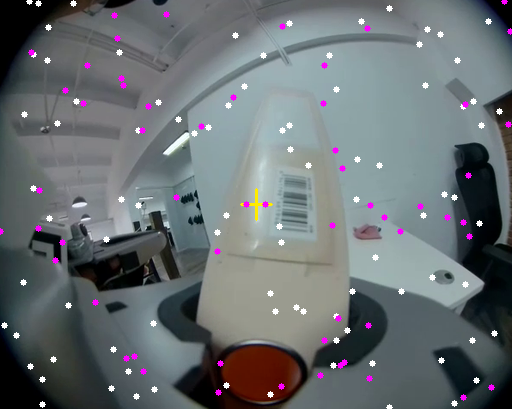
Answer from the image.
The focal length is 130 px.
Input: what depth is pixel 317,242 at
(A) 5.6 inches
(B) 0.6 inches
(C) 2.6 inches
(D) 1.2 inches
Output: (C)
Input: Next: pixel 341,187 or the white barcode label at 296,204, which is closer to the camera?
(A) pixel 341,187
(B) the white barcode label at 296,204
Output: (B)
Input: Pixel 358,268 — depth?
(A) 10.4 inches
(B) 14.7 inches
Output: (B)
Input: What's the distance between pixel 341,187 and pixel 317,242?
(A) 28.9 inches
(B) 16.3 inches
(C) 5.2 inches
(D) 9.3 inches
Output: (A)
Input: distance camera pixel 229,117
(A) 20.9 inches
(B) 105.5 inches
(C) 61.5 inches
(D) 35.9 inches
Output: (D)
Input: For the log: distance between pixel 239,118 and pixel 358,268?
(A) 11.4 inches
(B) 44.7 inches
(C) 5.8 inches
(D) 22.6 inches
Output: (B)
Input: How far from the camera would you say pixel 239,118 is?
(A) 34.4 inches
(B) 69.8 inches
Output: (A)
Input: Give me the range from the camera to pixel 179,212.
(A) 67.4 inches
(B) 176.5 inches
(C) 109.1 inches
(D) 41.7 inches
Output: (B)
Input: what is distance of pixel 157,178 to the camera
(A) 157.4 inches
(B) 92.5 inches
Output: (A)
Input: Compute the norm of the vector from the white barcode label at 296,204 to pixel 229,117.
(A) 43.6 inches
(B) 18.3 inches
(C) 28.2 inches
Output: (A)
